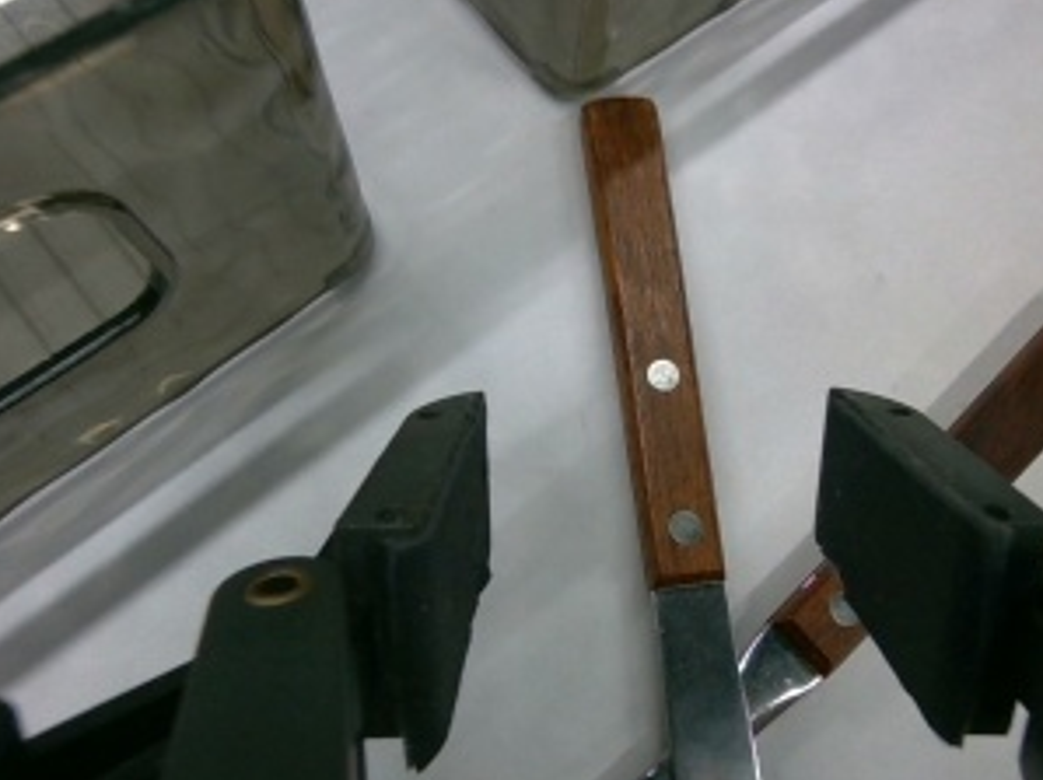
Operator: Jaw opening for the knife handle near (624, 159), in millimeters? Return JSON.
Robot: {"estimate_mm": 14}
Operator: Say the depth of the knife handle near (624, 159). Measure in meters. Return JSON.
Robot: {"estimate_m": 0.150}
